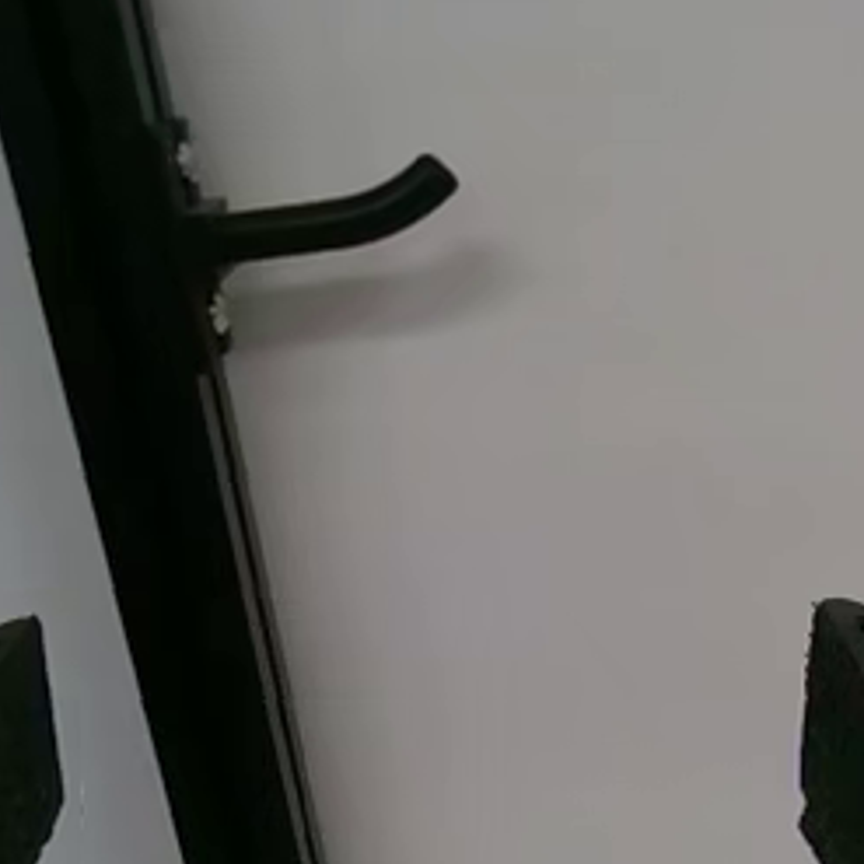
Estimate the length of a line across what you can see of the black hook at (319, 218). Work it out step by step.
Actual span ~ 7.9 cm
Edges: (203, 249), (457, 183)
Apparent span = sqrt((457 - 203)**2 + (249 - 183)**2) = 262 px
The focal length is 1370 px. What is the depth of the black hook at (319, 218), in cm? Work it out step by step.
Depth = focal length * actual span / apparent span = 1370 * 7.9 / 262 = 41.3 cm
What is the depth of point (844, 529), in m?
0.49
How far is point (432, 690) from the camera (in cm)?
50.5
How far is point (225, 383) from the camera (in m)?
0.44
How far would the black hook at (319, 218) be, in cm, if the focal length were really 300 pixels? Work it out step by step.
Depth = focal length * actual span / apparent span = 300 * 7.9 / 262 = 9.0 cm
